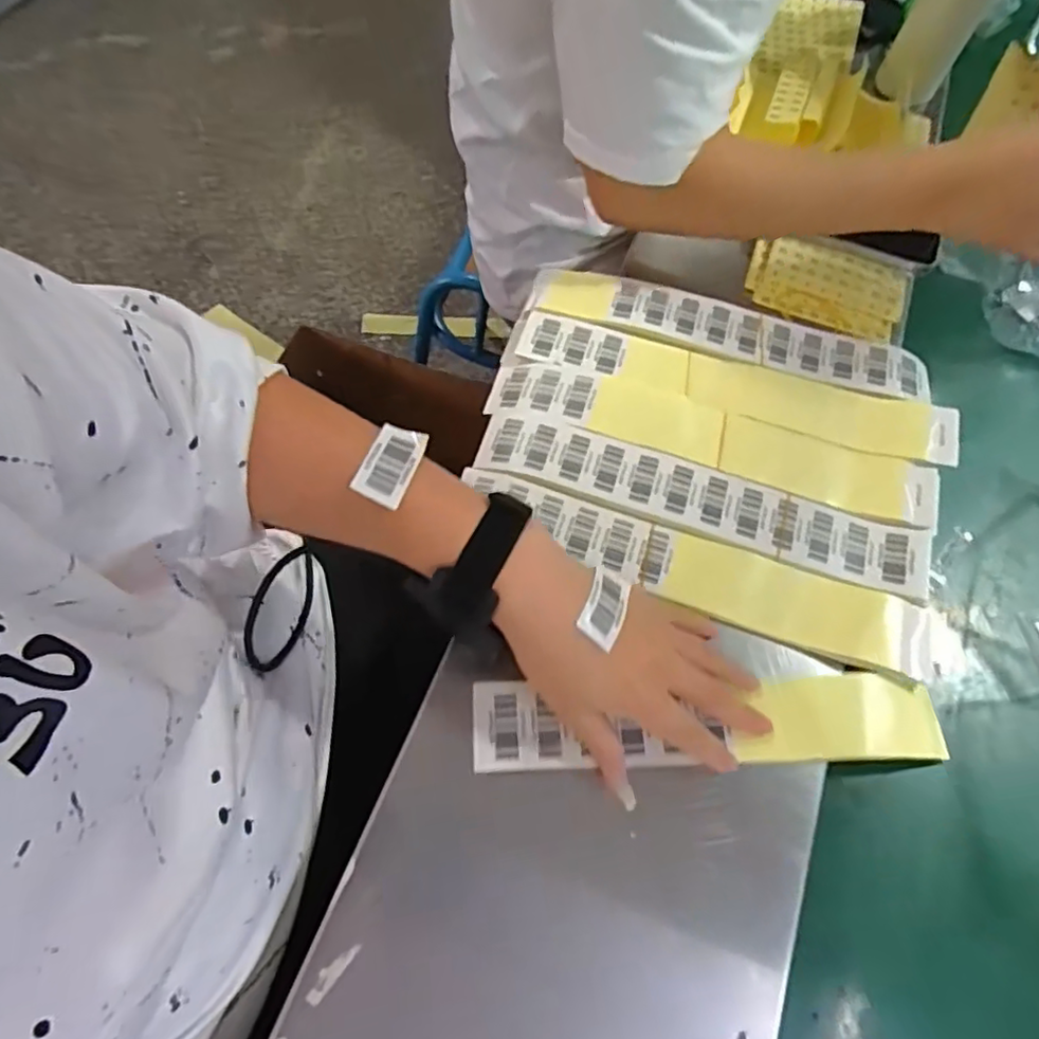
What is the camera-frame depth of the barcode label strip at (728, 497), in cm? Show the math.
Opposite edges: (485, 435), (928, 570)
Actual size across the line of sight ≈ 32.5 cm
Apparent size = sqrt((928 - 485)^2 + (570 - 435)^2) = 463 px
Focal length ≈ 660 px
Distance = focal length * actual size / apparent size = 660 * 32.5 / 463 = 46.3 cm
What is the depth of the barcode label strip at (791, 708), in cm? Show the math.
Opposite edges: (472, 726), (936, 717)
Actual size across the line of sight ≈ 28.4 cm
Apparent size = sqrt((936 - 472)^2 + (726 - 717)^2) = 464 px
Distance = focal length * actual size / apparent size = 660 * 28.4 / 464 = 40.4 cm
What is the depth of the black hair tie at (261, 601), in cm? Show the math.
Opposite edges: (303, 544), (257, 675)
Actual size across the line of sight ≈ 9.6 cm
Apparent size = sqrt((303 - 257)^2 + (675 - 544)^2) = 139 px
Distance = focal length * actual size / apparent size = 660 * 9.6 / 139 = 45.6 cm
